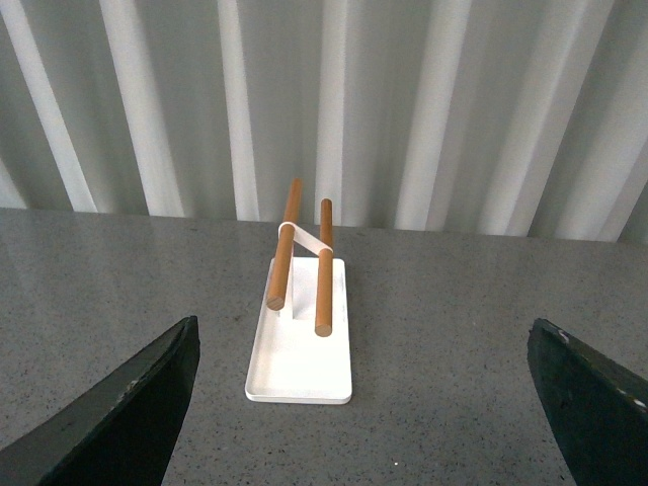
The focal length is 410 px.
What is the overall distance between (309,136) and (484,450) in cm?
49.5

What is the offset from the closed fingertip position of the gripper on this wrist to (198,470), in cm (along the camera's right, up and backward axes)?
(-11.3, -16.3, -23.2)

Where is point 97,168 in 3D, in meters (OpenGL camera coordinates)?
(-0.389, 0.138, -0.689)

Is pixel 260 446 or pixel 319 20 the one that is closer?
pixel 260 446

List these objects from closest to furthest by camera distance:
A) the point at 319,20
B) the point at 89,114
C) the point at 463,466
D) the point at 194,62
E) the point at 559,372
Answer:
the point at 559,372 < the point at 463,466 < the point at 319,20 < the point at 194,62 < the point at 89,114

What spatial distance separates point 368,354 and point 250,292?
186mm

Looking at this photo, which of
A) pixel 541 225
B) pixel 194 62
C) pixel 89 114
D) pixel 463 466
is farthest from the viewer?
pixel 541 225

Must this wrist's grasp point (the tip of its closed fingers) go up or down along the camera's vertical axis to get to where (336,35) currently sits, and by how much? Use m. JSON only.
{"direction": "up", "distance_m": 0.310}

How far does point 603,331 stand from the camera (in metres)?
0.508

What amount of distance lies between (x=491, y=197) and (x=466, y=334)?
0.307m

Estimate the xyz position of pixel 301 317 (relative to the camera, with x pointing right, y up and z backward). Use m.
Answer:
(-0.028, -0.085, -0.503)

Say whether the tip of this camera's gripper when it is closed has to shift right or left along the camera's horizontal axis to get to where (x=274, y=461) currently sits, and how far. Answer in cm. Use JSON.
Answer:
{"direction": "left", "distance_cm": 5.1}

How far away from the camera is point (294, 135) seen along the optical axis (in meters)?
0.661

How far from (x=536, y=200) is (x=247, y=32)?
1.761 ft

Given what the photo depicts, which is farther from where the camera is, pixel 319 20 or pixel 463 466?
pixel 319 20

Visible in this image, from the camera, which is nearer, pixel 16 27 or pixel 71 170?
pixel 16 27

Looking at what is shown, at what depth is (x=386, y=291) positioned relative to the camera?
0.562m

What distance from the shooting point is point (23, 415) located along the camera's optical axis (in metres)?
0.371

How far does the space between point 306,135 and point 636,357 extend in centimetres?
53.7

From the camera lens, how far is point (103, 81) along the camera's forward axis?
0.627m

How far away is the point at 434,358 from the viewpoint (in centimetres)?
45.5

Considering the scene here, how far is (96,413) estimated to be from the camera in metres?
0.066

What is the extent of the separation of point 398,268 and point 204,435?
0.365 meters

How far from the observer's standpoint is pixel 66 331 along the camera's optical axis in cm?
46.9

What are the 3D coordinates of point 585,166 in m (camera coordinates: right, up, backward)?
(0.434, 0.137, -0.664)

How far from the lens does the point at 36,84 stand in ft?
1.948

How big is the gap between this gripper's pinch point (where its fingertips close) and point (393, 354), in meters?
0.376
